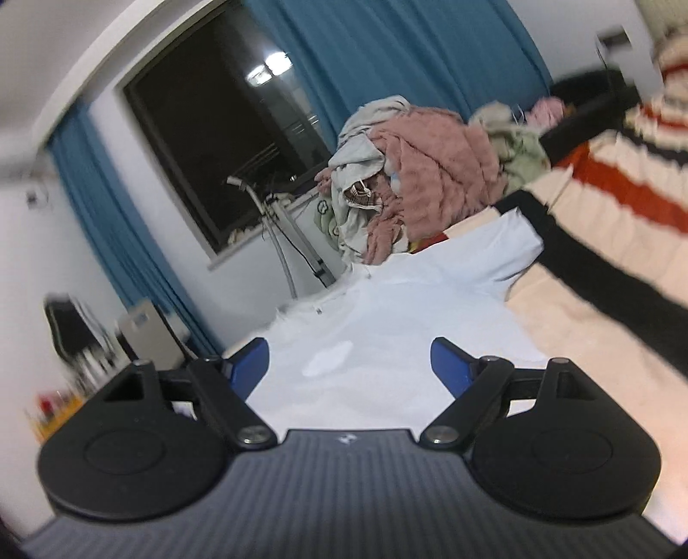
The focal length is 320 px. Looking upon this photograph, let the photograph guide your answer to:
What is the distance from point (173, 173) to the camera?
182.1cm

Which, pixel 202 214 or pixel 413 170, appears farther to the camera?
pixel 202 214

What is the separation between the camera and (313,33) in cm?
141.9

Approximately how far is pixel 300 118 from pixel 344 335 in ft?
5.25

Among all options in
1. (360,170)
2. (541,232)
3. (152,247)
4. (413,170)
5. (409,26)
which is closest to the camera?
(541,232)

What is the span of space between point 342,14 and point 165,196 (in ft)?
5.11

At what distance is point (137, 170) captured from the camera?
1727 millimetres

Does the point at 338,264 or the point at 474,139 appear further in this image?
the point at 338,264

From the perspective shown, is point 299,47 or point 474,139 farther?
point 299,47

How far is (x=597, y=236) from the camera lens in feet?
1.29

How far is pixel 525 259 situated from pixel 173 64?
230.4 cm

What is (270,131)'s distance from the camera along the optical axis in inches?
70.63

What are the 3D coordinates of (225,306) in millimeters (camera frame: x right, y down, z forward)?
(-823, 268, 1989)

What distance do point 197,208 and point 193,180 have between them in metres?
0.19

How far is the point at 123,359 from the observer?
4.776 feet

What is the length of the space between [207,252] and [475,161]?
1627mm

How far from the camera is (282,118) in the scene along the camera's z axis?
1770mm

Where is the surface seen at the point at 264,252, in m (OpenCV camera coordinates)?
(-0.512, -0.082, 1.879)

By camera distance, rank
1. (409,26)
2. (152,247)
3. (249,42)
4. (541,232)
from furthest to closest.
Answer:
(152,247), (249,42), (409,26), (541,232)

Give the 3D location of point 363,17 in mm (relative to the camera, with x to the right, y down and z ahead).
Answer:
(75, -1407, 1405)

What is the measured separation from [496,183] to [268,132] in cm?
135.5

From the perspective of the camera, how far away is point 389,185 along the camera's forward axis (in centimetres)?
125.5

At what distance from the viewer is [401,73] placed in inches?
59.98
